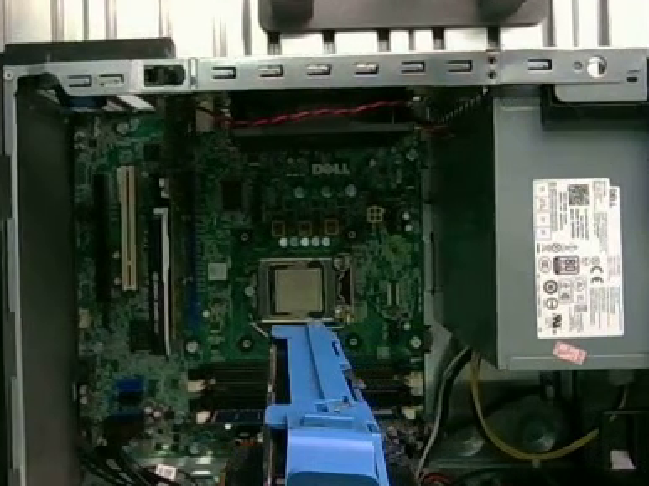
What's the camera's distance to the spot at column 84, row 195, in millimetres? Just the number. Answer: 455
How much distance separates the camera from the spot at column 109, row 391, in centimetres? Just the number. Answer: 46.0
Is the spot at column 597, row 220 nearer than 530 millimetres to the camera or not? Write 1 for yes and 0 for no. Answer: 1
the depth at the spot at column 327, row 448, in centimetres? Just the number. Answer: 12.9
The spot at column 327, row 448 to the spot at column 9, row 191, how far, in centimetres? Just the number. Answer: 24.0
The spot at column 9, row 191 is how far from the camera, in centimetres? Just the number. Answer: 30.5
